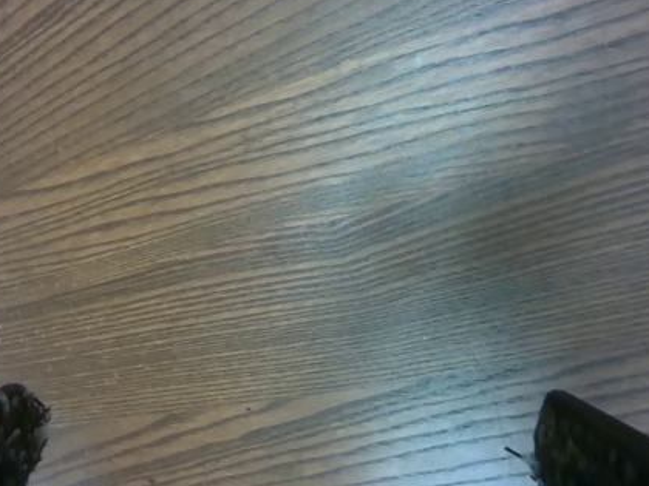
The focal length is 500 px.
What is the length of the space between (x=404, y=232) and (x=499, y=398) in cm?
9.5

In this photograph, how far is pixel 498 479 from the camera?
26.1 cm

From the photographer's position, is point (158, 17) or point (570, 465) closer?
point (570, 465)

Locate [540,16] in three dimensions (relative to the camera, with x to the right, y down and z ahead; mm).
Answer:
(92, -97, 216)

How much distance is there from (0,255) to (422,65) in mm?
294

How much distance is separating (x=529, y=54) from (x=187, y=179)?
0.181 metres

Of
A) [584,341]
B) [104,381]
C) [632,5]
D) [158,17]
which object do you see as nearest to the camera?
[632,5]

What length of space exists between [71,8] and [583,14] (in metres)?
0.264

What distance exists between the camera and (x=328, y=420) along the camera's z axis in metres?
0.281

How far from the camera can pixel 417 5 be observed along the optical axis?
0.228 metres

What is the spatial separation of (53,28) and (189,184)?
0.411 ft

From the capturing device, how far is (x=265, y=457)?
297mm

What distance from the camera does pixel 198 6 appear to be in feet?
0.839

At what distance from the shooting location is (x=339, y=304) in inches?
10.48

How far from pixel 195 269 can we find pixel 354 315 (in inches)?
3.74

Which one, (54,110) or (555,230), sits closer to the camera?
(555,230)

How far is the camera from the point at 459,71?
0.751 ft

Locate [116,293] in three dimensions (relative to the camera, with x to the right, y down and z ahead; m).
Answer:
(-0.129, 0.032, 0.304)

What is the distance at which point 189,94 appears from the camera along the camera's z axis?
0.874ft

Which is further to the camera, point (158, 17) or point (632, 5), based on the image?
point (158, 17)

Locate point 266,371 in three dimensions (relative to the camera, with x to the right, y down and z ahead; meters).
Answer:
(-0.033, 0.073, 0.286)

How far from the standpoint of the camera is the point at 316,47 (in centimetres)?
24.4

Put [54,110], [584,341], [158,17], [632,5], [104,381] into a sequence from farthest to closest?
[104,381], [54,110], [158,17], [584,341], [632,5]
